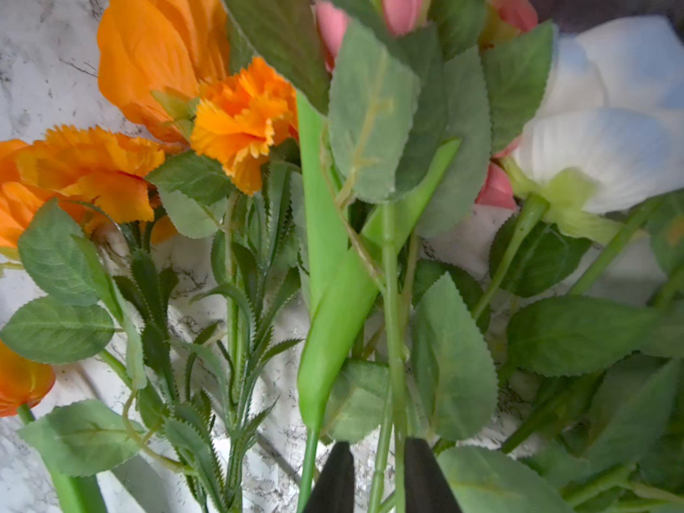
Q1. If the pink tulip near (496, 180) gets towed away from the middle of the image, which side goes first, left or right?
[a] left [b] right
A1. b

Q2. Would the right arm have the shorter reach to the thin green stem near (534, 209), if arms stood at the photo's left and right edges?
[a] yes [b] no
A2. a

Q3. Suppose the pink tulip near (496, 180) gets flicked horizontally so it leaves the picture as soon as possible. Does it go left or right?
[a] right [b] left
A3. a

